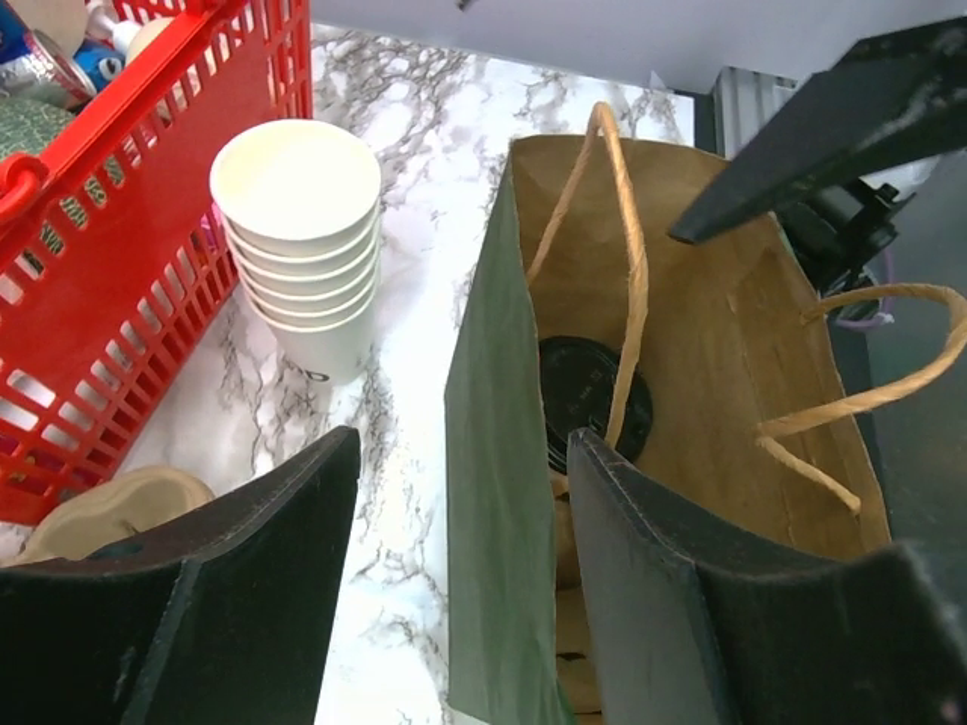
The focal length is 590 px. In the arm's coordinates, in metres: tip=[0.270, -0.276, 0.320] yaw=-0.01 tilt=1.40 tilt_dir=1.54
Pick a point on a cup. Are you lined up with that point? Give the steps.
Cup: at (296, 182)
Going straight down, the gripper lands at: (446, 611)
Offset right in the picture ≈ -0.089 m
Offset up in the picture ≈ 0.190 m
Picture right, in the arm's axes = (cos(yaw), sin(yaw)) = (cos(-0.01), sin(-0.01)) = (1.000, -0.010)
Picture up, in the arm's axes = (-sin(yaw), cos(yaw)) = (0.010, 1.000)
Move = offset right × picture right + offset up × picture up = -0.089 × (1.000, -0.010) + 0.190 × (0.010, 1.000) = (-0.087, 0.191) m
Goal = tip + move = (0.270, -0.276) + (-0.087, 0.191) = (0.183, -0.085) m
Length of the move = √((-0.087)² + 0.191²) = 0.210 m
Lined up (within 0.02 m)? 0.210 ≥ 0.02, so no
